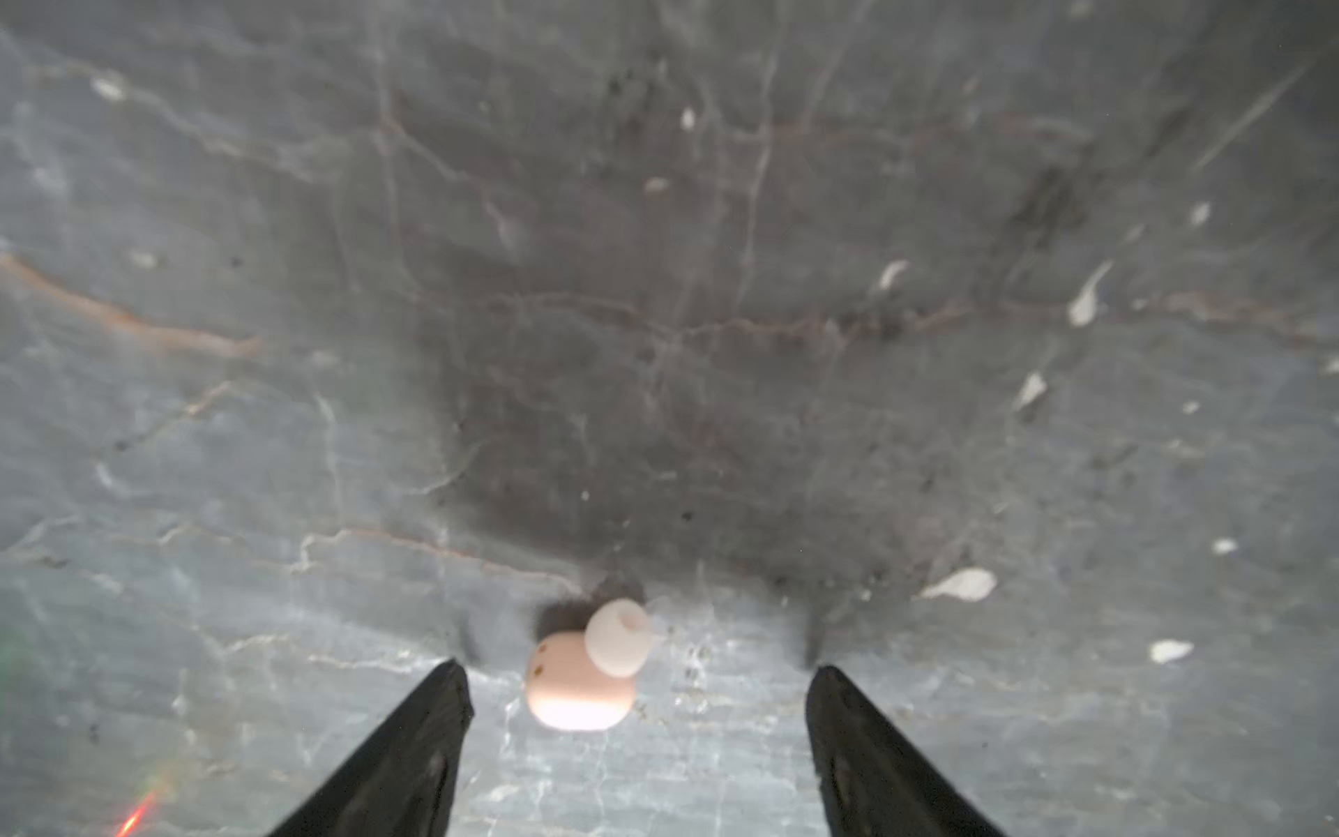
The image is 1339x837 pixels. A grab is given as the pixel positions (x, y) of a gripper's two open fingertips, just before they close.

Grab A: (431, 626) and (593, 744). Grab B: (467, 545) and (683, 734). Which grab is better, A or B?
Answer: B

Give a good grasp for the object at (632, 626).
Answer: [[534, 583], [656, 702]]

